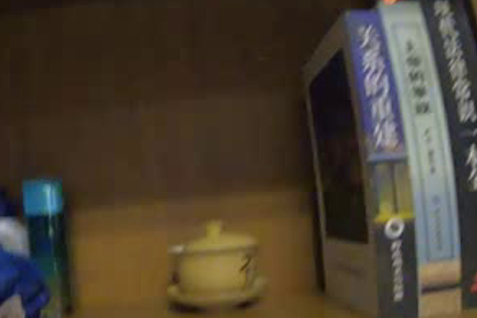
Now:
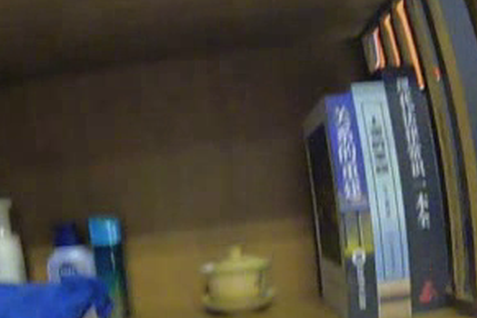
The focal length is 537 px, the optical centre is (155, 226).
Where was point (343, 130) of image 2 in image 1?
[369, 55]
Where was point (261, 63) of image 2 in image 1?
[248, 3]
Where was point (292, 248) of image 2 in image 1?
[286, 227]
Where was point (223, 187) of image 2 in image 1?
[197, 149]
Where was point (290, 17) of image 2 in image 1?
out of view
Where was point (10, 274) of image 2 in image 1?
out of view
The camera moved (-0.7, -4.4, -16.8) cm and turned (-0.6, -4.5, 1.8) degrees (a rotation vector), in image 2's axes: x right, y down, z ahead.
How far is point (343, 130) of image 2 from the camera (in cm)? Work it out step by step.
Same point in image 1: (369, 55)
Lens distortion: too large to triangulate
Estimated depth ≈ 51.6 cm
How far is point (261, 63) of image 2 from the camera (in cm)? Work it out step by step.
Same point in image 1: (248, 3)
Lens distortion: too large to triangulate
Estimated depth ≈ 74.7 cm
